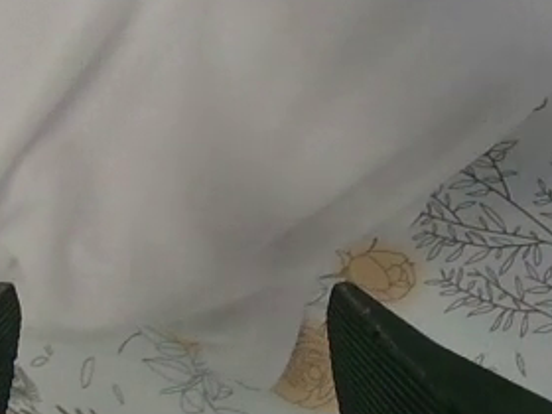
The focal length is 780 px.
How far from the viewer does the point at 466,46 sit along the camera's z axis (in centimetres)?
21.4

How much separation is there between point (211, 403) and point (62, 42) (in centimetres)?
12.8

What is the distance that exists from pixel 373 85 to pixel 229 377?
105 millimetres

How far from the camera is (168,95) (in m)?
0.236

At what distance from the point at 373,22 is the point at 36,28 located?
0.104 metres

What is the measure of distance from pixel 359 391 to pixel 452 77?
11.5 centimetres

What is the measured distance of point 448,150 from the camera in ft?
0.728

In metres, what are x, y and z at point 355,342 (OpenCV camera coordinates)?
(0.013, 0.022, 0.132)

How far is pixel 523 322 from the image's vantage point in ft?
0.747

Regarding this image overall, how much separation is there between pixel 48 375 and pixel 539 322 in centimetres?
16.5

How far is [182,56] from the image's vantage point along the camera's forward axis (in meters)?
0.234

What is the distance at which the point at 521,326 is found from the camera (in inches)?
8.99

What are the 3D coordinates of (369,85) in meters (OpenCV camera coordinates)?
(0.026, -0.034, 0.223)

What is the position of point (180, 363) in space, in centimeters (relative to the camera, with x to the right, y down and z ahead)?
(-3.2, 5.3, 25.9)

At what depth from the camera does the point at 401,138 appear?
0.224 m

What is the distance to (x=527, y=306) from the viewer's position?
0.744ft

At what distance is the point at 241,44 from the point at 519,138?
0.082m

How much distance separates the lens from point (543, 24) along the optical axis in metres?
0.209
